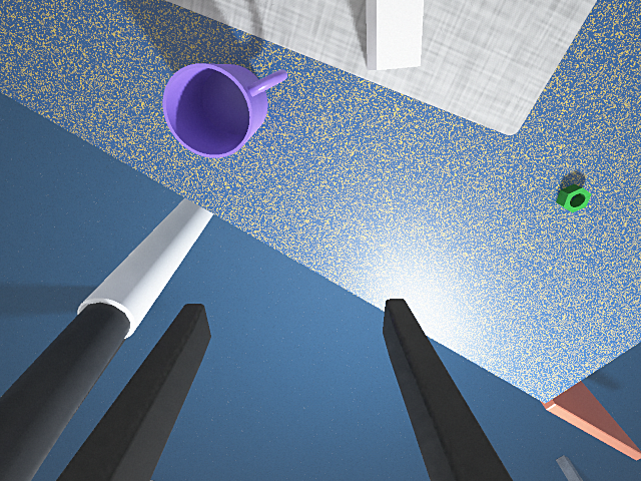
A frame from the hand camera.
lens-to-nut at (577, 201) distance (mm)	460
depth reading for the mug at (216, 106) (mm)	396
the block at (394, 33) depth from viewpoint (mm)	309
the spot at pixel (174, 80) depth estimate (mm)	288
depth of the spot at pixel (267, 378) (mm)	1967
depth reading for the spot at pixel (110, 196) (mm)	1409
the spot at pixel (204, 394) depth estimate (mm)	2025
